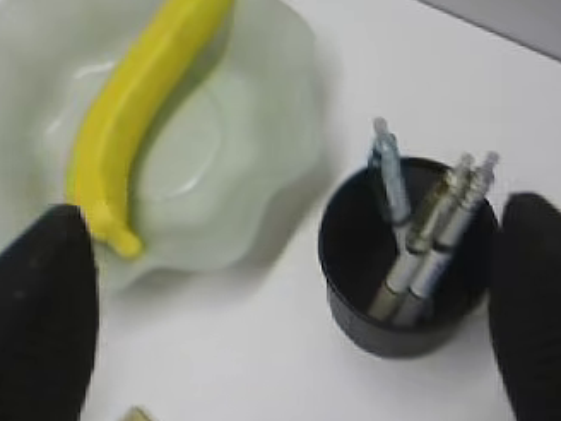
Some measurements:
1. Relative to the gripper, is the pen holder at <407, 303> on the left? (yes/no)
no
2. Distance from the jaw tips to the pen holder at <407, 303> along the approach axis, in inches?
around 9.5 in
